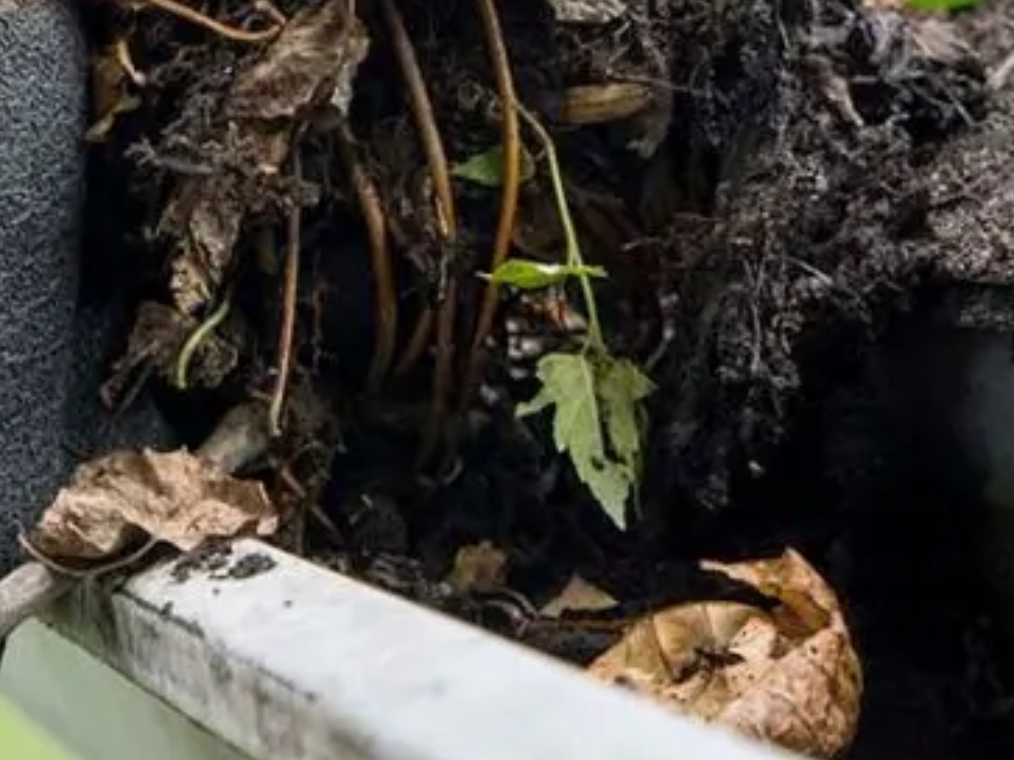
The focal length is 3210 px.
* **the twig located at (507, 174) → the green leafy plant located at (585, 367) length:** 3.3 centimetres
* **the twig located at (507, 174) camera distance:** 50.5 centimetres
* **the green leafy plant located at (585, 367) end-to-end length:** 6.6 centimetres
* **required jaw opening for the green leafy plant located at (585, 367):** 1.9 centimetres
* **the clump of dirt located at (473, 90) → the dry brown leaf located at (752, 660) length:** 10.0 centimetres
